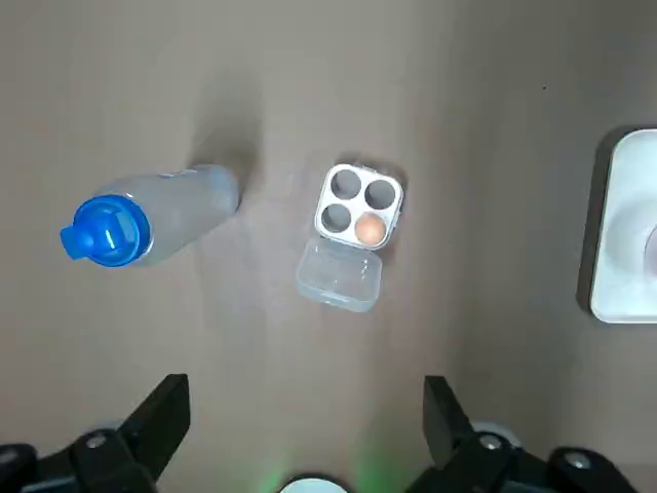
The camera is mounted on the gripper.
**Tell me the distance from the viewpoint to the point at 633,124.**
Close to 50.6 cm.

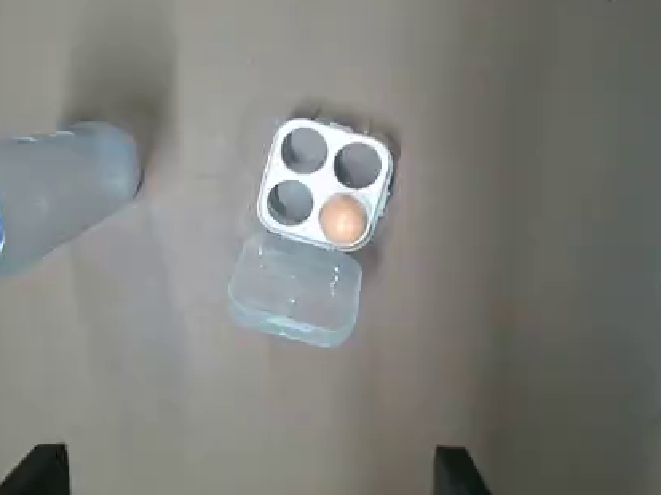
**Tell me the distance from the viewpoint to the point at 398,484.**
Close to 63.8 cm.

